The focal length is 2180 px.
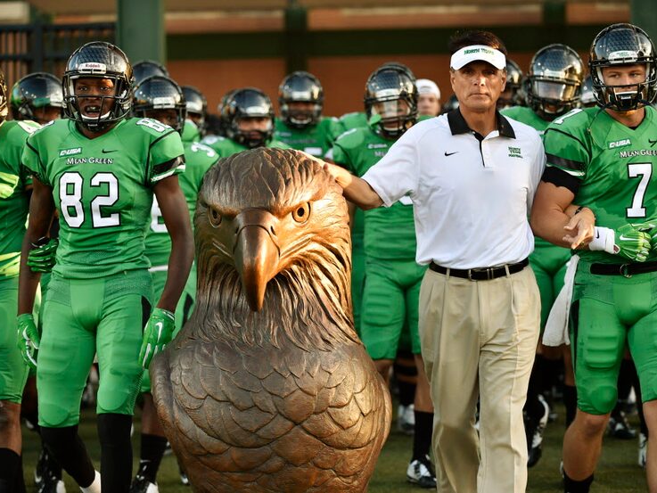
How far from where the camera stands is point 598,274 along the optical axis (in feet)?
27.3

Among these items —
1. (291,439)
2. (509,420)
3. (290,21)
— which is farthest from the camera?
(290,21)

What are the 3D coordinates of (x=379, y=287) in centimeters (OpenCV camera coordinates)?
(26, 21, 1111)

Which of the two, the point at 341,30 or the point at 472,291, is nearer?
the point at 472,291

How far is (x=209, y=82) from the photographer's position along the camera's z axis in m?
31.6

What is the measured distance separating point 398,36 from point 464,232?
2370 cm

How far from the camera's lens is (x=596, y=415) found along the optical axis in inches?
328

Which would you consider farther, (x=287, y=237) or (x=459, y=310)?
(x=459, y=310)

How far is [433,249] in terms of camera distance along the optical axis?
25.9 feet

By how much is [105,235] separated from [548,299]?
401cm

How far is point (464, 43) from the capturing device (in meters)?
7.76

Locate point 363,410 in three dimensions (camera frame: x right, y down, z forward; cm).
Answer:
(9, 43, 568)

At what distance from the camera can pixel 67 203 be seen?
799cm

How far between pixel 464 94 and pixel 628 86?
0.80 meters

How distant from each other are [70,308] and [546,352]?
475cm

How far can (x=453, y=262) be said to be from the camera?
25.4ft

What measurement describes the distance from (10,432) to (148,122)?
4.76 feet

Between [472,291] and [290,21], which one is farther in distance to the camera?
[290,21]

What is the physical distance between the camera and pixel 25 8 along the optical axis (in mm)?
26885

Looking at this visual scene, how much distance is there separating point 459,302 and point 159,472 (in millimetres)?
3913

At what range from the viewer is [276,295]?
5.72 metres

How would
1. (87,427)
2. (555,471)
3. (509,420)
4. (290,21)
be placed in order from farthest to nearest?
1. (290,21)
2. (87,427)
3. (555,471)
4. (509,420)

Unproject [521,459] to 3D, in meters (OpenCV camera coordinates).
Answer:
(0.67, 0.74, 7.55)
